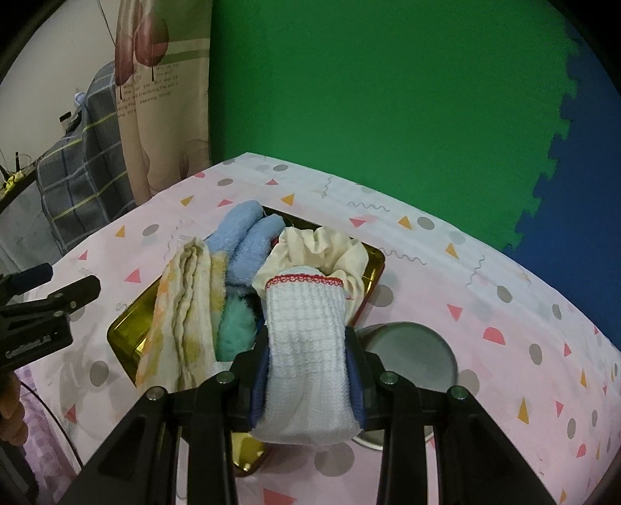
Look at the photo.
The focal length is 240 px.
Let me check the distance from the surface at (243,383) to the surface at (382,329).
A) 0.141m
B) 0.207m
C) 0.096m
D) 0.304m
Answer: A
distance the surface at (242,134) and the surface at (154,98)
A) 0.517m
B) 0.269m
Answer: B
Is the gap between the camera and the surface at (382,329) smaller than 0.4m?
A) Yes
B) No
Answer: A
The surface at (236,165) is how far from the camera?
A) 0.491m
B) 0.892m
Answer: A
